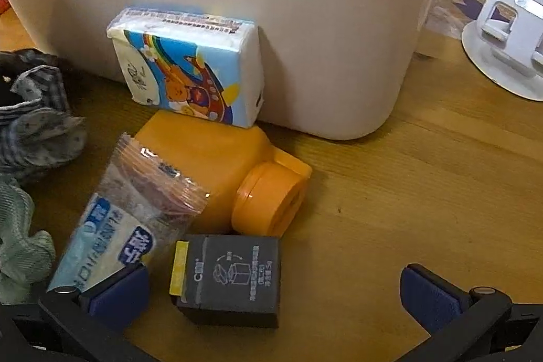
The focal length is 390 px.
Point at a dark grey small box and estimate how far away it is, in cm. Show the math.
Position in the image: (231, 280)
Opposite edges: (171, 278), (280, 283)
Span in the image = √((280 − 171)² + (283 − 278)²) = 109 px
Physical span ≈ 4.3 cm
Depth = focal length × physical span / span in the image = 390 × 4.3 / 109 = 15.4 cm
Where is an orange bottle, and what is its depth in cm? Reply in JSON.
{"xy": [226, 170], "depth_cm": 16.6}
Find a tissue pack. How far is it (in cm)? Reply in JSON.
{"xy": [189, 65], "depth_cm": 15.1}
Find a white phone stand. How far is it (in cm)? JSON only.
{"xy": [541, 2], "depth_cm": 19.2}
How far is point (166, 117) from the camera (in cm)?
18.0
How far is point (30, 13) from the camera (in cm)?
20.4
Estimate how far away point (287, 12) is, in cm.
13.9
